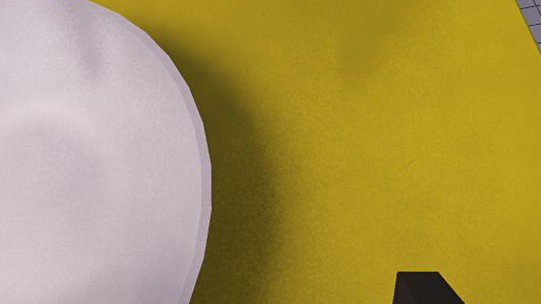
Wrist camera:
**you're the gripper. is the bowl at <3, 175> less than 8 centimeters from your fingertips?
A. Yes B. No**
B. No

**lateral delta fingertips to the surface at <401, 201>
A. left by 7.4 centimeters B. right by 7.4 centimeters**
B. right by 7.4 centimeters

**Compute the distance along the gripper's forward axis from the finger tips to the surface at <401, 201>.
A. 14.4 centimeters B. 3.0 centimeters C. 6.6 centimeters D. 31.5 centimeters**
C. 6.6 centimeters

